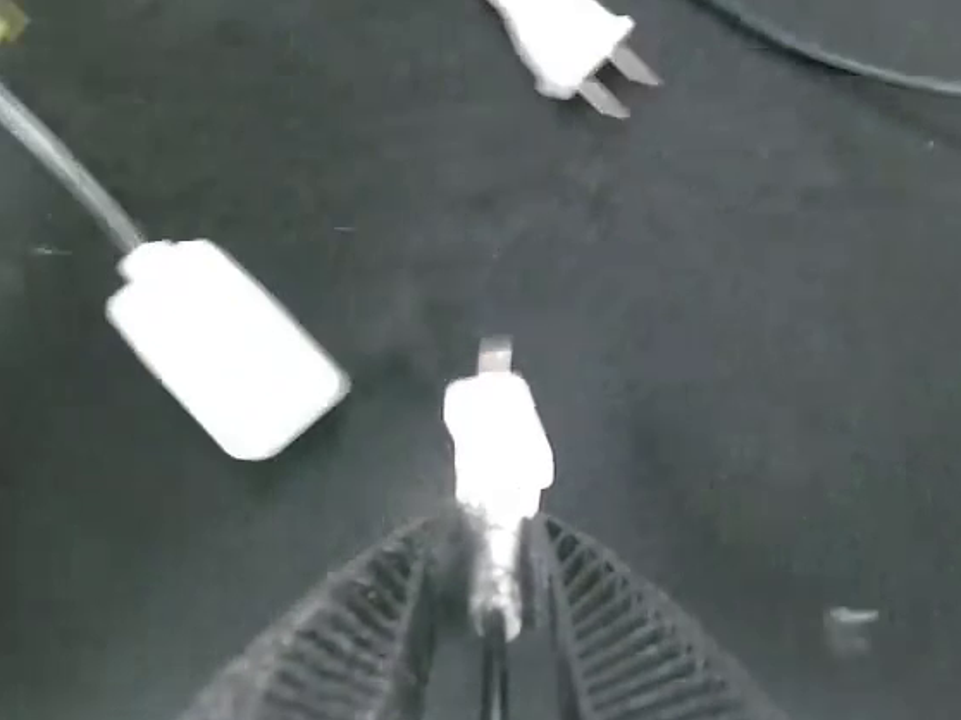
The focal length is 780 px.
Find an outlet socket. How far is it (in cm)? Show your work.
Pixel: (223, 345)
Edges: (134, 250), (303, 432)
Span in pixels = √((303 - 134)² + (432 - 250)²) = 248 px
True span ≈ 5.8 cm
Depth = focal length × true span / span in pixels = 780 × 5.8 / 248 = 18.2 cm
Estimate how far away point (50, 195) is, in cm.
18.7
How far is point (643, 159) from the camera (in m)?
0.205
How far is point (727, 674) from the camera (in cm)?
9.0
